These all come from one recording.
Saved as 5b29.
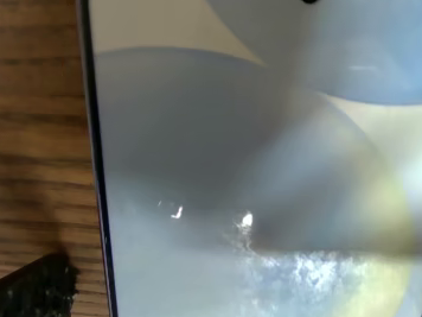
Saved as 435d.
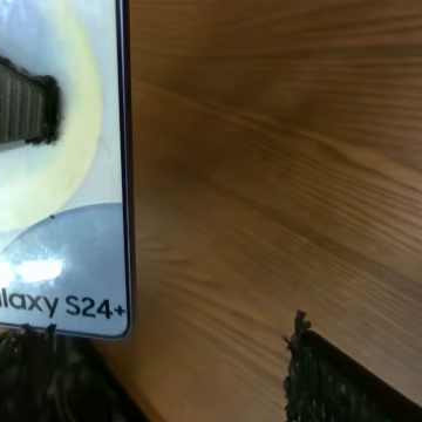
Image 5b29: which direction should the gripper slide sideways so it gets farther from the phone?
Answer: left
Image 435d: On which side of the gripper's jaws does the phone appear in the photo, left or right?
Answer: left
